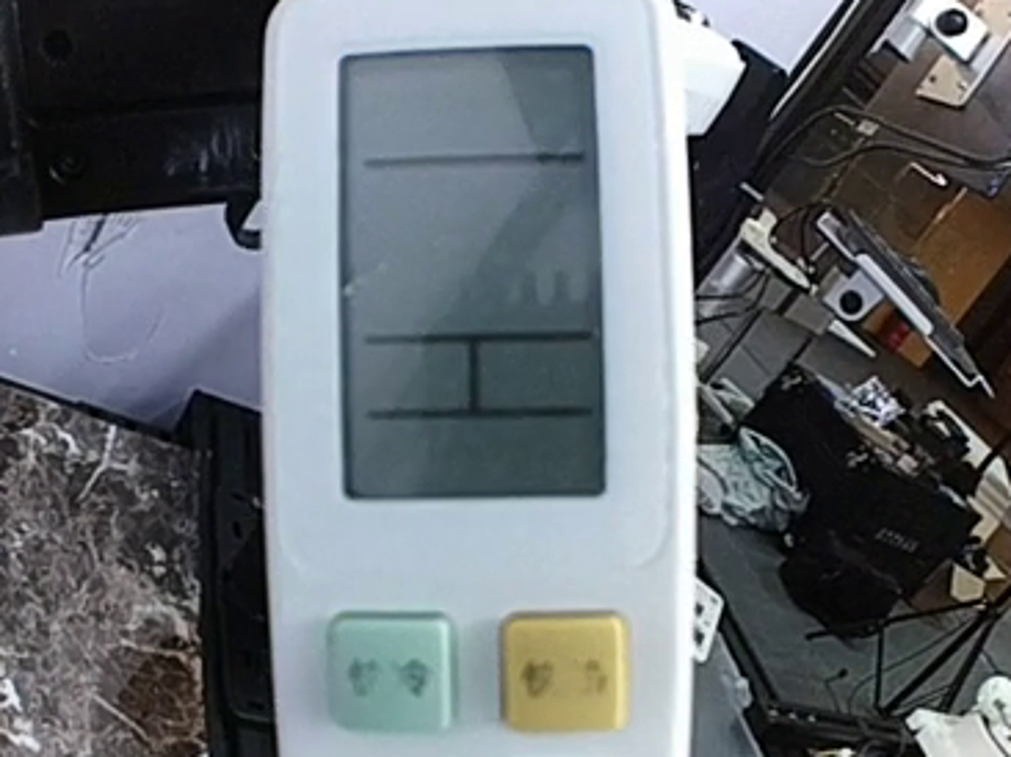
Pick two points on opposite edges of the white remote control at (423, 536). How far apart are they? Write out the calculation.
Physical span ≈ 3.5 cm
Endpoints: (269, 539), (694, 533)
Apparent span = √((694 - 269)² + (539 - 533)²) = 425 px
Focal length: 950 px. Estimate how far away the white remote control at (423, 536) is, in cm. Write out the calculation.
Distance from the camera = focal length · physical span / apparent span = 950 · 3.5 / 425 = 7.8 cm
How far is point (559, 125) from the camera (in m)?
0.07
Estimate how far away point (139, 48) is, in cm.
16.1
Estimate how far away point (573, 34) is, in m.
0.07
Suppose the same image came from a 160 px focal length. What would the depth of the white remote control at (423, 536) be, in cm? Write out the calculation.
Distance from the camera = focal length · physical span / apparent span = 160 · 3.5 / 425 = 1.3 cm
